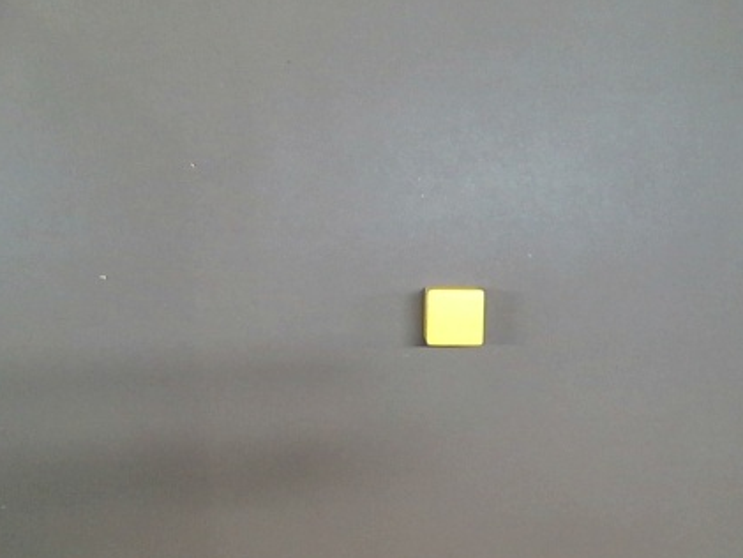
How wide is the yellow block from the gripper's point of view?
It's about 5.6 centimeters across.

